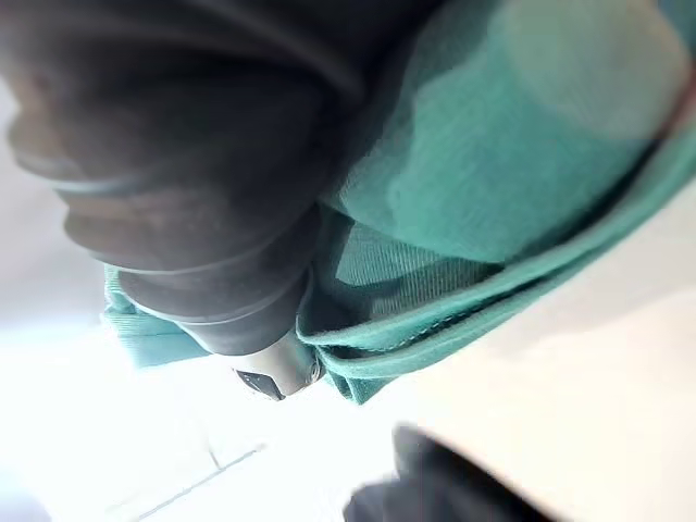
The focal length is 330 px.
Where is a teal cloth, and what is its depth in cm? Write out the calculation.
Location: (513, 146)
Edges: (406, 45), (572, 274)
Span in the image = √((572 - 406)² + (274 - 45)²) = 283 px
Real span ≈ 4.3 cm
Distance from the camera = focal length × real span / span in the image = 330 × 4.3 / 283 = 5.0 cm
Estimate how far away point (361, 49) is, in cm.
4.6
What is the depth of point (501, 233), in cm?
5.6
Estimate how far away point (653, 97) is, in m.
0.044
